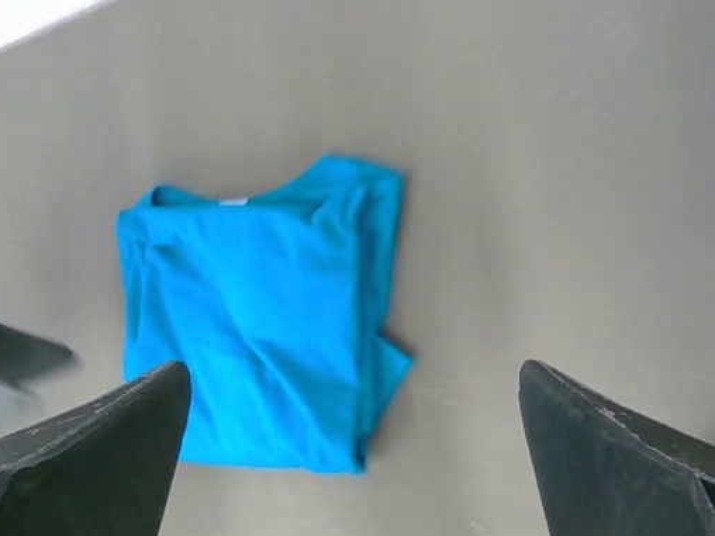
Compare the depth of the point at <140, 483> and the point at <587, 225>. Which is farther? Answer: point at <587, 225>
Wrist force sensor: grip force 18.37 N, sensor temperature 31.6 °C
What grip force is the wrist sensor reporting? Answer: The grip force is 18.37 N.
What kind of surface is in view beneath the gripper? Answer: It is a plain, smooth grey surface.
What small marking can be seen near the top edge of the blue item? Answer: A small white label
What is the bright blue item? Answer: A folded shirt
In this picture, how far from the camera is the blue t-shirt @ <262, 328> (cm)? Round it. Leave out the unit. Answer: 38
